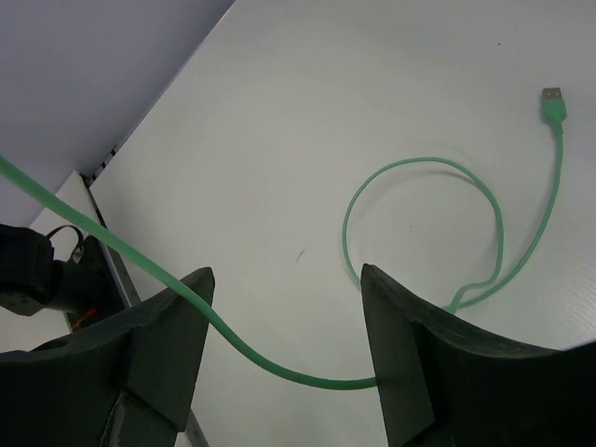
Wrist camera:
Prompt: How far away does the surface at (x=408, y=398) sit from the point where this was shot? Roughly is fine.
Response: roughly 0.09 m

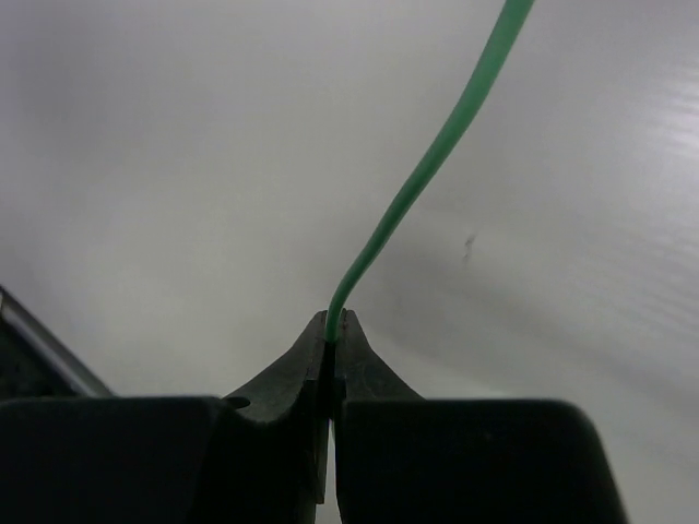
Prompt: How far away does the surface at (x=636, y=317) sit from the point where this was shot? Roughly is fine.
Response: roughly 0.14 m

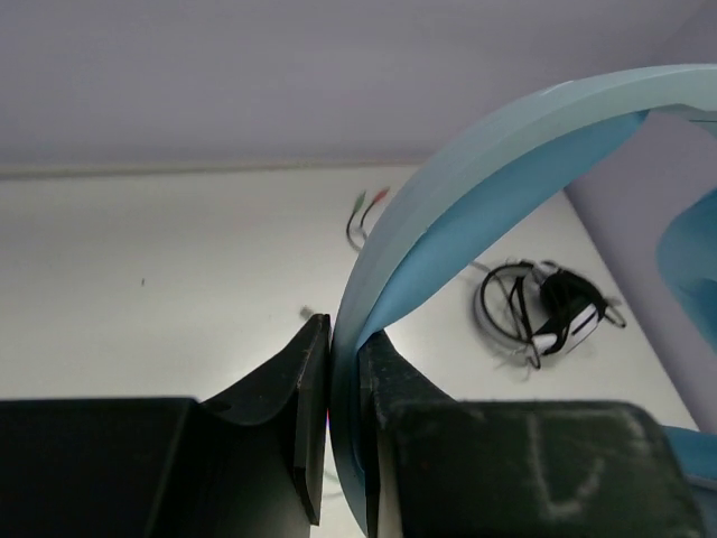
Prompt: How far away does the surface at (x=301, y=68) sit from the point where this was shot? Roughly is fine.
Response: roughly 0.56 m

